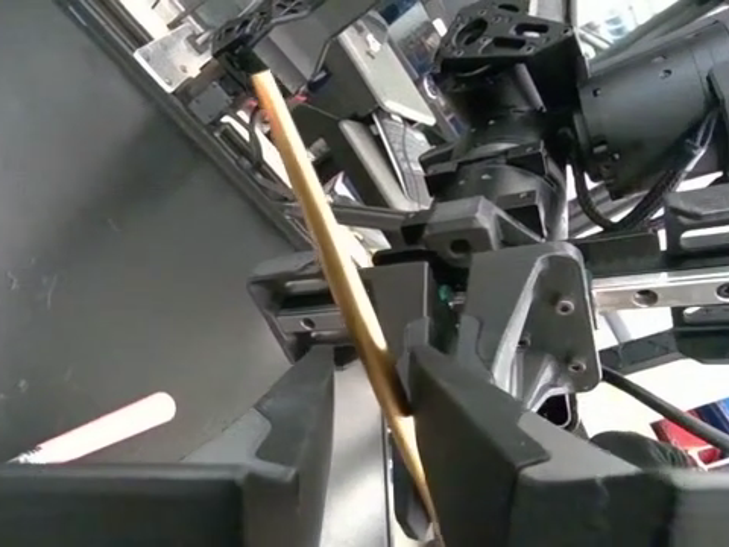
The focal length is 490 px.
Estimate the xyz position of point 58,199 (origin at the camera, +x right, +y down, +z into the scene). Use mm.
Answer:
(-214, -52, 326)

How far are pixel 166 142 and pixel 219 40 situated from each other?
0.118 meters

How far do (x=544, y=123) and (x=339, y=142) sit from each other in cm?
70.4

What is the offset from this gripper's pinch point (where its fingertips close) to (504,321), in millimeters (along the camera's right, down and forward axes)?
(37, -7, 27)

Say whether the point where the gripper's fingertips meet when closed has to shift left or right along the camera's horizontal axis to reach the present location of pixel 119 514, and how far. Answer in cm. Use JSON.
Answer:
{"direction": "left", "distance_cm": 1.9}

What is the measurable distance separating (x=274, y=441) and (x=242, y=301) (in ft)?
1.329

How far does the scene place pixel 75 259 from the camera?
1.027 feet

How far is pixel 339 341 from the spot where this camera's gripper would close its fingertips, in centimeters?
10.4

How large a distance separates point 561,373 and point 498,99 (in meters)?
0.140

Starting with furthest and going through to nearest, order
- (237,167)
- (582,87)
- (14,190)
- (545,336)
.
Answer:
(237,167)
(14,190)
(582,87)
(545,336)

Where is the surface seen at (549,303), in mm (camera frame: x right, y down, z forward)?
(55, 9, 152)

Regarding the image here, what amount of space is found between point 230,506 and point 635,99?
22.8cm

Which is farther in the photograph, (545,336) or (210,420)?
(210,420)

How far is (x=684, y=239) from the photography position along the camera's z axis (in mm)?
158

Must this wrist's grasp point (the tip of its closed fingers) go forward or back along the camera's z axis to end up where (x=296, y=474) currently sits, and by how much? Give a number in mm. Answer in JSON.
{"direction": "back", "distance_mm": 55}

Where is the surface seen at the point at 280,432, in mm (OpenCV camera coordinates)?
(-11, 21, 65)

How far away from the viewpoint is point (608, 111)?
0.214 meters

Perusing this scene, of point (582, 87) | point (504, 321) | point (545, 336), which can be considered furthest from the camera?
point (582, 87)

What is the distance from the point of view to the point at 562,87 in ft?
0.775

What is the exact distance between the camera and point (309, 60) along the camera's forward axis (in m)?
0.475

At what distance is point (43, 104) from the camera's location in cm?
35.8

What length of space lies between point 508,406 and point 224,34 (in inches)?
20.15

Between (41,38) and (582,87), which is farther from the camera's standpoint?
(41,38)

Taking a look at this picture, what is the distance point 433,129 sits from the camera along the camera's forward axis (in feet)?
4.353

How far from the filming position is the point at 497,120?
242 millimetres

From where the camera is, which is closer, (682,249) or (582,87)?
(682,249)

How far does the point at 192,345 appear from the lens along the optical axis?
36.7cm
